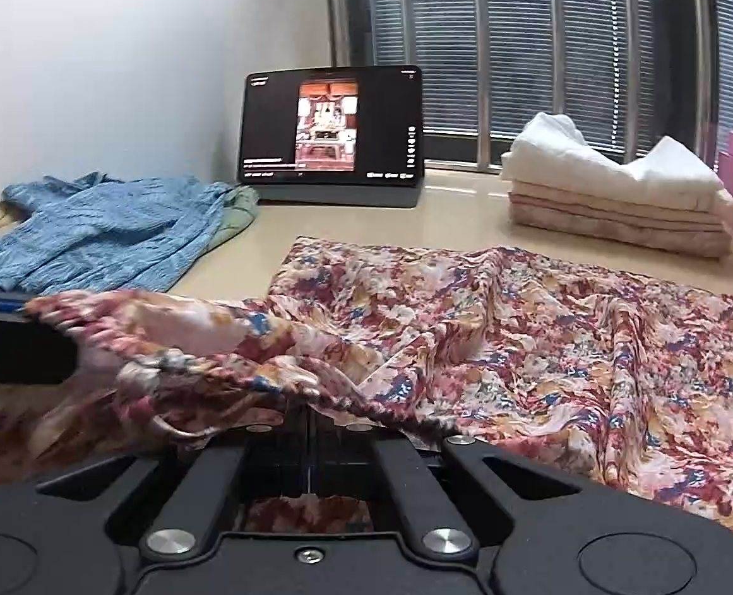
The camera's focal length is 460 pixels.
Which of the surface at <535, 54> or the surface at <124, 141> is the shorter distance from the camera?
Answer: The surface at <124, 141>
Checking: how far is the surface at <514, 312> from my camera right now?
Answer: 12.2 in
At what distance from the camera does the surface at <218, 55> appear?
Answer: 26.6 in
